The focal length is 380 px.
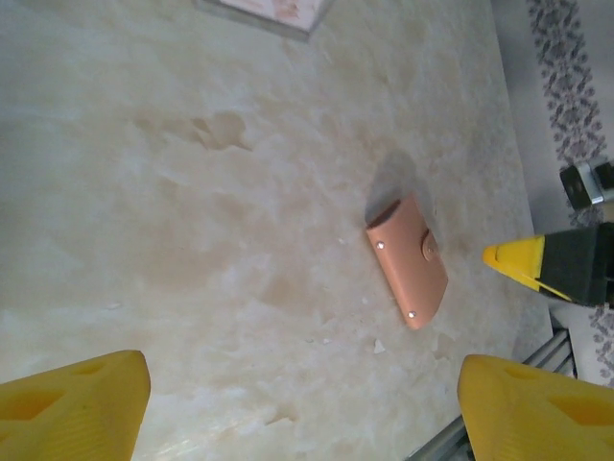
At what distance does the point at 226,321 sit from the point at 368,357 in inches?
5.49

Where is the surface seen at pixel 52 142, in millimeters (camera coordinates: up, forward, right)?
(45, 184, -122)

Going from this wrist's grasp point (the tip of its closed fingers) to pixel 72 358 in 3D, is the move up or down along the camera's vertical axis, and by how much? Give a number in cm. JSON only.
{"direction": "down", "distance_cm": 2.5}

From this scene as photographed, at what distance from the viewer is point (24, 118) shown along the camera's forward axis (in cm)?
17.8

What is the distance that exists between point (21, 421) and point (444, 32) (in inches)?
23.61

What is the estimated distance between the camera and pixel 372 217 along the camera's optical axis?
0.345 meters

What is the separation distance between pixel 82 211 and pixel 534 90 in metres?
0.784

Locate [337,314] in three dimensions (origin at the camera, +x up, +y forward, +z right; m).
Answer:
(-0.063, 0.296, 0.029)

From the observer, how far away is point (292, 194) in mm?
284

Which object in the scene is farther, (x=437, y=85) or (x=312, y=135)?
(x=437, y=85)

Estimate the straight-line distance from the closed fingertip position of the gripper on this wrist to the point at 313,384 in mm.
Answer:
191

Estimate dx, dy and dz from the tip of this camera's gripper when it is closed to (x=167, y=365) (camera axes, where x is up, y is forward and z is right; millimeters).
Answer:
(-37, 111, -73)

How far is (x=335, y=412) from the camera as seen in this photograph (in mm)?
280

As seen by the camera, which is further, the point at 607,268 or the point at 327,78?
the point at 327,78

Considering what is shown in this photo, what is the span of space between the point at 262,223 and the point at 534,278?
21.1 cm

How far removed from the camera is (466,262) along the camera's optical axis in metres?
0.456

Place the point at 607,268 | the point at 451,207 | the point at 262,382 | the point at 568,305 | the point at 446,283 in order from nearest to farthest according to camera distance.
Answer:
the point at 262,382 → the point at 607,268 → the point at 446,283 → the point at 451,207 → the point at 568,305

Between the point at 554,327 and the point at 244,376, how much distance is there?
2.238ft

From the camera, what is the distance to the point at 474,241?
47.9 cm

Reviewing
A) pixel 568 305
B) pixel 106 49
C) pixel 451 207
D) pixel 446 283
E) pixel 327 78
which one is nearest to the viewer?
pixel 106 49

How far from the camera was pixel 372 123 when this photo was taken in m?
0.367

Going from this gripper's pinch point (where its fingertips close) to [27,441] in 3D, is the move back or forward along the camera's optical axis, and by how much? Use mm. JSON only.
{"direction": "back", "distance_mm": 38}

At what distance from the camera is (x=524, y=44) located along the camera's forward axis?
70.0 centimetres

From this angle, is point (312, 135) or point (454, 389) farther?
point (454, 389)

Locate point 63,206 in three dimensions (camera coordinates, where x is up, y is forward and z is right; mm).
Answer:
(14, 183, -116)

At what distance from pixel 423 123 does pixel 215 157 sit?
28.6 cm

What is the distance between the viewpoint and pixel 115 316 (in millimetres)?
191
